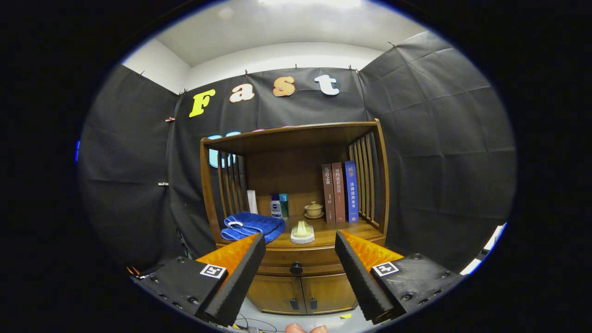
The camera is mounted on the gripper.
Q: which is nearer, the white tube at (252, 201) or the countertop at (330, 236)
A: The countertop
Q: Need to know if the folded blue towel at (252, 225) is further from the camera than the saucer at (314, 216). Reply YES or NO.
A: NO
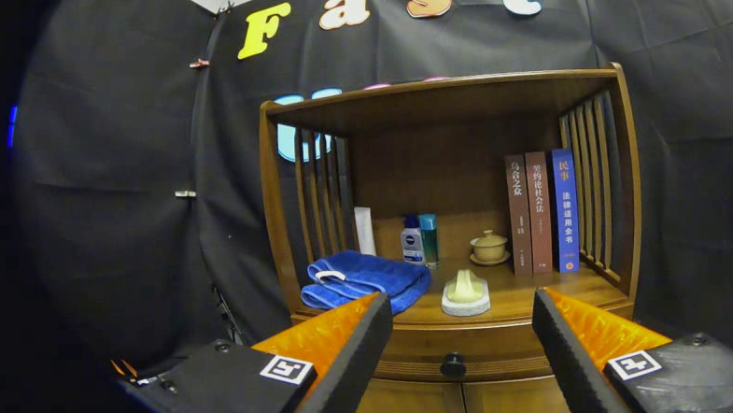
Q: which is nearer, the small dark knob at (453, 365) or the countertop at (524, 293)
A: The small dark knob
Q: Need to know if the bottle at (413, 240) is further from the camera than the blue towel at (365, 277). Reply YES or NO.
A: YES
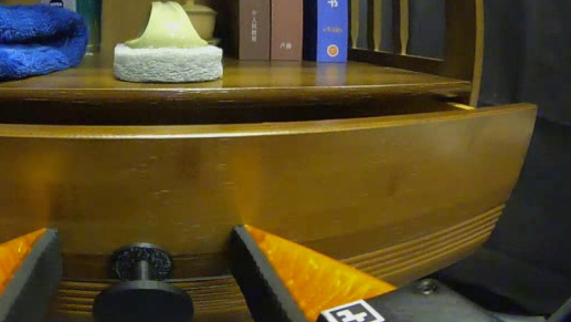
Q: Need to know if pixel (214, 193) is further from the camera than pixel (430, 209). Reply YES or NO.
A: NO
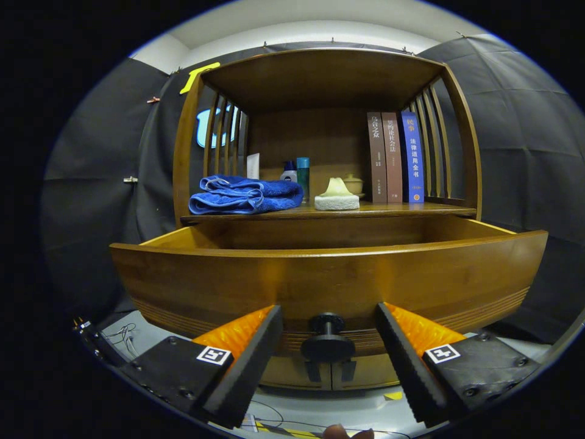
Q: Need to know if the wooden drawer at (326, 280) is further from the camera than pixel (389, 213). Reply YES or NO.
A: NO
